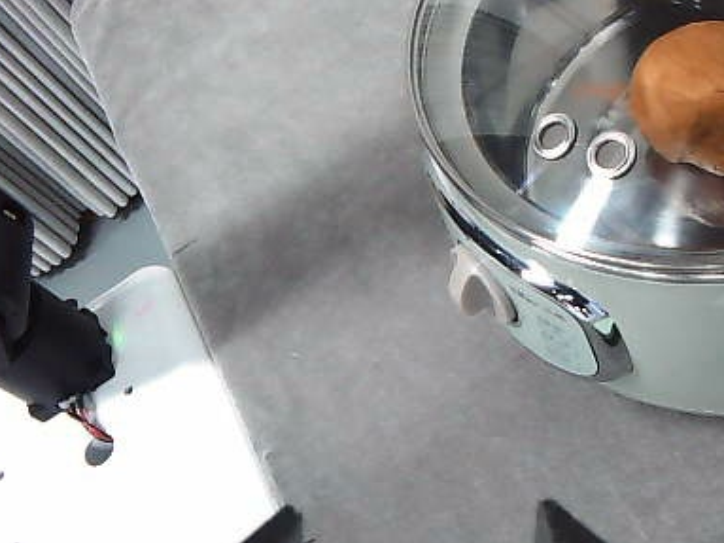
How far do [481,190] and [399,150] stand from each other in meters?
0.205

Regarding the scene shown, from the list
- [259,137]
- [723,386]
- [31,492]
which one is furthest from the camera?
[259,137]

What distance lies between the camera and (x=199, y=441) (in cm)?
47.4

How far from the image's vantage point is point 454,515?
39.2 cm

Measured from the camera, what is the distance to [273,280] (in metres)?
0.511

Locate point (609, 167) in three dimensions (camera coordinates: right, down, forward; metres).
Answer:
(0.118, -0.050, 0.406)

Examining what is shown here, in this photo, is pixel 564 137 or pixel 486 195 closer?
pixel 486 195

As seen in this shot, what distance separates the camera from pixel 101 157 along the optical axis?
5.710ft

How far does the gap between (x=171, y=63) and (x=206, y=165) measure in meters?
0.117

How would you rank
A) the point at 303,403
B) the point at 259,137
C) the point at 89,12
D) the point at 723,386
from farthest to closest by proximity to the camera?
the point at 89,12 → the point at 259,137 → the point at 303,403 → the point at 723,386

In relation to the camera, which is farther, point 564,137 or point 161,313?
point 161,313

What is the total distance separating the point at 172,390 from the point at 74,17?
1.286 ft

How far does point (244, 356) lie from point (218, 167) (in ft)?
0.492

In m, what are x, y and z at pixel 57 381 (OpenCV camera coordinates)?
(-0.175, 0.064, 0.504)

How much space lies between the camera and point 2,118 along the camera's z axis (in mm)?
1608

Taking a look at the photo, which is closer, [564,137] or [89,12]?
[564,137]

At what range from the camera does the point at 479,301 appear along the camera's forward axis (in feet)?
1.154

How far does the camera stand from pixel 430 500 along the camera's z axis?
40.1 centimetres

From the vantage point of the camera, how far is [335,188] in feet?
1.732

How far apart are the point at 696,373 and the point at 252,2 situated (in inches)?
18.37

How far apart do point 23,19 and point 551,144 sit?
1.335 meters

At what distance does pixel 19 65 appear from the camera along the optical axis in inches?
61.50

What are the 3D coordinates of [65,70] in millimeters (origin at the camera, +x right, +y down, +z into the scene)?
(-529, -356, 1603)
